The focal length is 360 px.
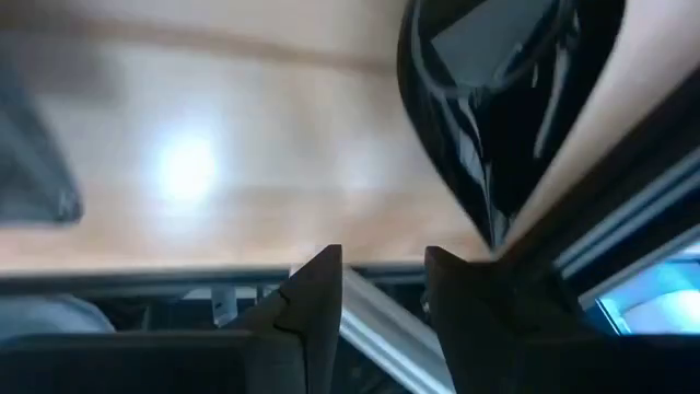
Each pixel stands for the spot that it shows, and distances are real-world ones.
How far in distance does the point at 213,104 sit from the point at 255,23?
0.025 m

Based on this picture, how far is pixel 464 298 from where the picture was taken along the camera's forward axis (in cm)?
7.7

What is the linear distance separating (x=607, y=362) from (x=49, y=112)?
4.78 inches

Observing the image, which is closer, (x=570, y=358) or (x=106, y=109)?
(x=570, y=358)

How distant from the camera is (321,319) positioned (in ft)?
0.232

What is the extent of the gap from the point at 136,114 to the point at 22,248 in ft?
0.277

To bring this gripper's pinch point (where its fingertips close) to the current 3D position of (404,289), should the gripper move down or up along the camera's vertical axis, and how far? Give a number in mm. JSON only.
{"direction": "down", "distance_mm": 24}

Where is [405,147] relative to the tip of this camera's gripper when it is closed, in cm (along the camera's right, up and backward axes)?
(0.7, 3.6, -0.7)

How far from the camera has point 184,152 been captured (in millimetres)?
105

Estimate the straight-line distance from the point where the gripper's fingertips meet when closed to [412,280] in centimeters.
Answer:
7.4

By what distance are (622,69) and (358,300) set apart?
0.124 m

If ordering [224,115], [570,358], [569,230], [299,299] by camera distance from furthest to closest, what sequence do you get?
[569,230]
[224,115]
[299,299]
[570,358]

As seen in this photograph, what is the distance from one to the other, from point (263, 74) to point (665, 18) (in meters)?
0.105

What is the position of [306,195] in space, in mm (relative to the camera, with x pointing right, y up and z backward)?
(-17, 2, -129)

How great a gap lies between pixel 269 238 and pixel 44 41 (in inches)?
3.64

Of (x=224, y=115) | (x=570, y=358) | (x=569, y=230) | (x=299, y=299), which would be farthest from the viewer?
(x=569, y=230)

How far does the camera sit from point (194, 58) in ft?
0.271

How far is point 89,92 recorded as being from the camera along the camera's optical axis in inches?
3.35

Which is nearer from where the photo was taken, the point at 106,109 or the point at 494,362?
the point at 494,362

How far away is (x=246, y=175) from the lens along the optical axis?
11.6cm

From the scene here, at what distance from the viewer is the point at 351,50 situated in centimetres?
8.7

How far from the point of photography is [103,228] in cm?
12.6

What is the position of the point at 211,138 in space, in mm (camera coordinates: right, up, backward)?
(-41, 18, -102)

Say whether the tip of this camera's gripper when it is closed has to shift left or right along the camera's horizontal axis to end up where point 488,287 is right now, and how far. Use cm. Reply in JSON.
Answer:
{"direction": "right", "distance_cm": 1.9}

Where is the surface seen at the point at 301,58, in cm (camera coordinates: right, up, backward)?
(-1.3, 3.5, -8.7)

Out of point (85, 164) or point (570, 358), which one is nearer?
point (570, 358)

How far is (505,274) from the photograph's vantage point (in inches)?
7.50
